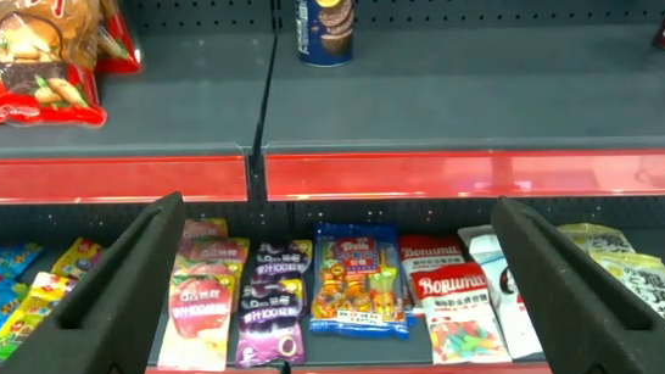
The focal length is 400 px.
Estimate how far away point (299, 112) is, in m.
0.385
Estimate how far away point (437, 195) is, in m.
0.347
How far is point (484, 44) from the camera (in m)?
0.503
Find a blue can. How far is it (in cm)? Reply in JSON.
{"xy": [329, 29], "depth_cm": 43.5}
